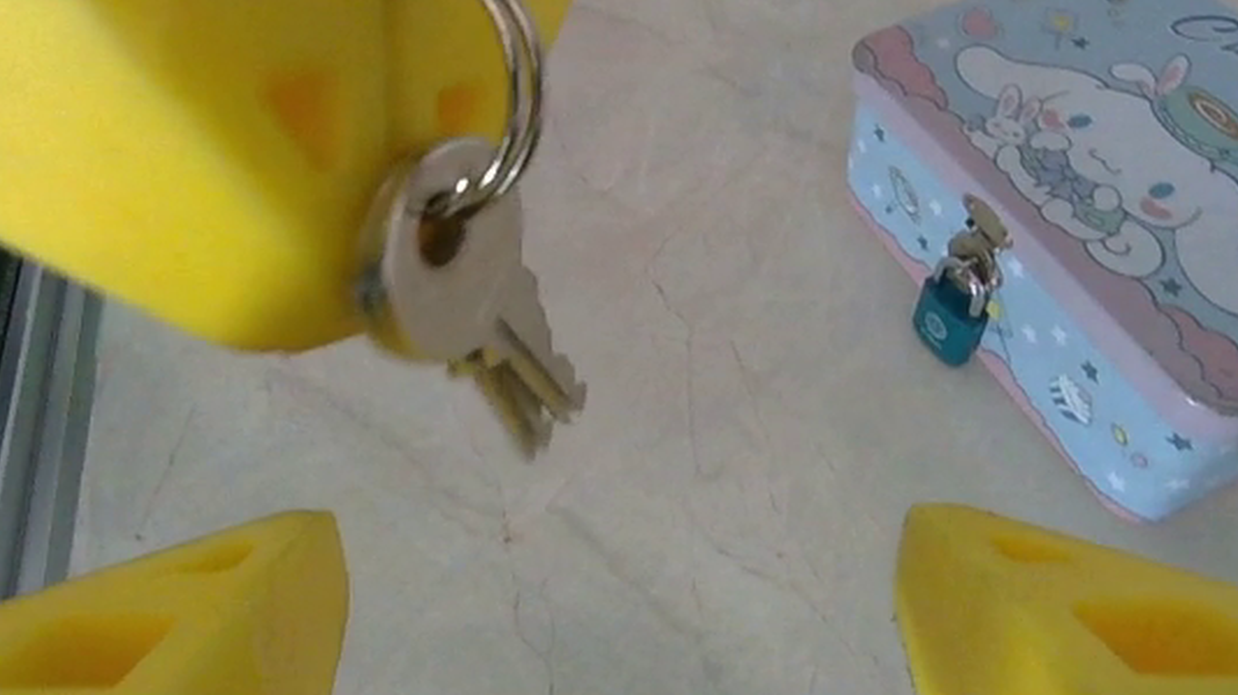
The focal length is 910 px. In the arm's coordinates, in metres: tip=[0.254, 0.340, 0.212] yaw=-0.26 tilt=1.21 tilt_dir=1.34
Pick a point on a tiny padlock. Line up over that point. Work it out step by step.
Tiny padlock: at (947, 309)
Going straight down, the gripper lands at: (618, 557)
Gap right in the picture ≈ 0.102 m
Gap up in the picture ≈ 0.150 m
Picture right, in the arm's axes = (cos(yaw), sin(yaw)) = (cos(-0.26), sin(-0.26)) = (0.966, -0.257)
Picture up, in the arm's axes = (-sin(yaw), cos(yaw)) = (0.257, 0.966)
Move = gap right · picture right + gap up · picture up = 0.102 · (0.966, -0.257) + 0.150 · (0.257, 0.966) = (0.137, 0.119) m
Target = tip + move = (0.254, 0.340) + (0.137, 0.119) = (0.391, 0.459) m
Length of the move = √(0.137² + 0.119²) = 0.181 m
Lined up to begin with (within 0.02 m)? 0.181 ≥ 0.02, so no
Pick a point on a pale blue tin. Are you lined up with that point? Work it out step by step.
Pale blue tin: at (1125, 235)
Going straight down, the gripper lands at: (618, 557)
Gap right in the picture ≈ 0.141 m
Gap up in the picture ≈ 0.138 m
Picture right, in the arm's axes = (cos(yaw), sin(yaw)) = (cos(-0.26), sin(-0.26)) = (0.966, -0.257)
Picture up, in the arm's axes = (-sin(yaw), cos(yaw)) = (0.257, 0.966)
Move = gap right · picture right + gap up · picture up = 0.141 · (0.966, -0.257) + 0.138 · (0.257, 0.966) = (0.172, 0.097) m
Target = tip + move = (0.254, 0.340) + (0.172, 0.097) = (0.426, 0.437) m
Length of the move = √(0.172² + 0.097²) = 0.197 m
Lined up (within 0.02 m)? 0.197 ≥ 0.02, so no
